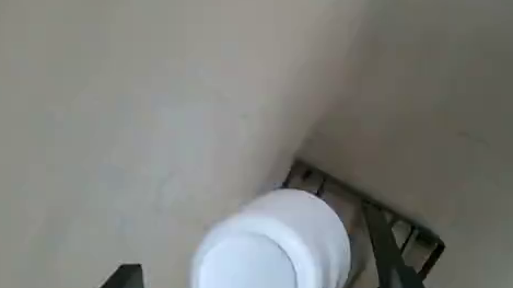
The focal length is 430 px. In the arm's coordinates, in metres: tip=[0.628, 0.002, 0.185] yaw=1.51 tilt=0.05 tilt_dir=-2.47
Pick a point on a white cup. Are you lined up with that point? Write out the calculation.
White cup: at (269, 267)
Going straight down, the gripper lands at: (275, 251)
Error right in the image ≈ -0.003 m
Error up in the image ≈ -0.008 m
Image right, in the arm's axes = (cos(yaw), sin(yaw)) = (cos(1.51), sin(1.51)) = (0.061, 0.998)
Image up, in the arm's axes = (-sin(yaw), cos(yaw)) = (-0.998, 0.061)
Move = error right × image right + error up × image up = -0.003 × (0.061, 0.998) + (-0.008) × (-0.998, 0.061) = (0.008, -0.003) m
Target = tip + move = (0.628, 0.002) + (0.008, -0.003) = (0.636, -0.001) m
Length of the move = √(0.008² + (-0.003)²) = 0.009 m
Lined up (within 0.02 m)? 0.009 < 0.02, so yes
